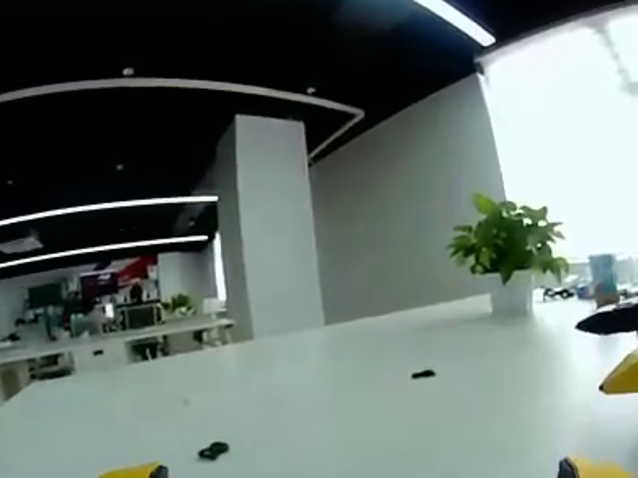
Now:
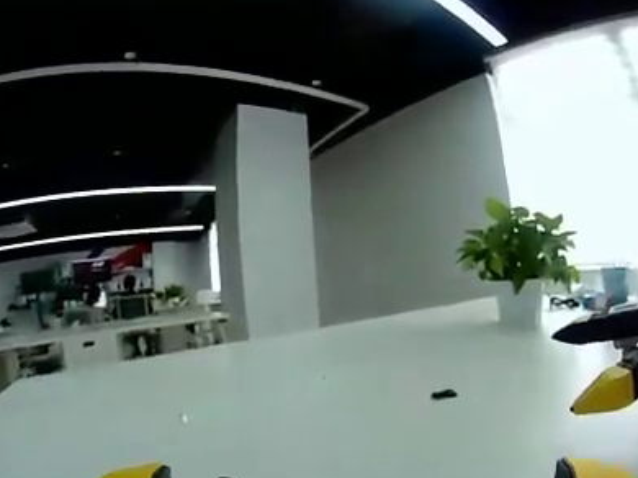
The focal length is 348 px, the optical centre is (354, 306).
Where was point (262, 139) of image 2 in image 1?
[261, 148]
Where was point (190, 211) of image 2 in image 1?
[194, 222]
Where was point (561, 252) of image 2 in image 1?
[548, 243]
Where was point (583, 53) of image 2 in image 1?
[570, 47]
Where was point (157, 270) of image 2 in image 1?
[164, 281]
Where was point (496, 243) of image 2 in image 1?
[485, 237]
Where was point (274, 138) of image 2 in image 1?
[272, 146]
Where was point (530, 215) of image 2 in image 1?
[518, 208]
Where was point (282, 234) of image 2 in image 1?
[284, 241]
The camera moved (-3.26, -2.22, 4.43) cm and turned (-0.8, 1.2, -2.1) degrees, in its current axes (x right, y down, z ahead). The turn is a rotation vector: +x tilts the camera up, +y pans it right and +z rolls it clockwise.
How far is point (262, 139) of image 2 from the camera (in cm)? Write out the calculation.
In image 1: (261, 148)
Lens distortion: too large to triangulate
Estimated depth ≈ 252.3 cm
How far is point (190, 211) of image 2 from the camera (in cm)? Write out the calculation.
In image 1: (194, 222)
Lens distortion: too large to triangulate
Estimated depth ≈ 482.0 cm
